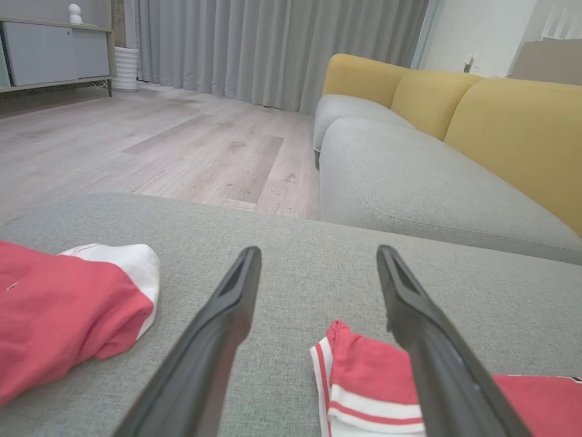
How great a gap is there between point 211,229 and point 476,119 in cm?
134.5

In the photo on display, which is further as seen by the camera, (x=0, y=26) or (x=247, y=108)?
(x=247, y=108)

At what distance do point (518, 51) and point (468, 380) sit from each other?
208.2 cm

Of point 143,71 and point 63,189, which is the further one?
point 143,71

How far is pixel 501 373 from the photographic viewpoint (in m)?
0.20

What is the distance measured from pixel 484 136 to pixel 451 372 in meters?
1.39

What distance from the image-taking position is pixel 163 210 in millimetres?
379

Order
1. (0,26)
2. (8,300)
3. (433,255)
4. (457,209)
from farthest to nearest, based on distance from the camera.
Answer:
(0,26)
(457,209)
(433,255)
(8,300)

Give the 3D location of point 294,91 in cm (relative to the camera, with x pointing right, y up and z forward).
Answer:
(5.0, 145.7, 345.9)

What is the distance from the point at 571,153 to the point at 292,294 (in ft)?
3.04

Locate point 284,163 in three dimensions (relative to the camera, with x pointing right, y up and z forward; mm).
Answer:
(-38, 323, 1772)

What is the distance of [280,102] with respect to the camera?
3.51 m

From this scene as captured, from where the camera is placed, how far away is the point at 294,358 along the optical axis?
198mm

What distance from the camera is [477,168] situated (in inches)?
35.54

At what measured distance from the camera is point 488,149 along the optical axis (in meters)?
1.10

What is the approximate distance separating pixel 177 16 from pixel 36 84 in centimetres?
194.1

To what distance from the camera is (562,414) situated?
0.17m

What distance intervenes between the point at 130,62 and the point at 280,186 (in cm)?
226.2

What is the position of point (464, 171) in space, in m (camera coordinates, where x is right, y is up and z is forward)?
(0.495, 0.136, 0.811)

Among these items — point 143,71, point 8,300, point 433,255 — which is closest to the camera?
point 8,300

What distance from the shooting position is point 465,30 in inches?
82.97

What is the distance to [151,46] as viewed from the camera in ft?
11.02

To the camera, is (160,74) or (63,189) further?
(160,74)
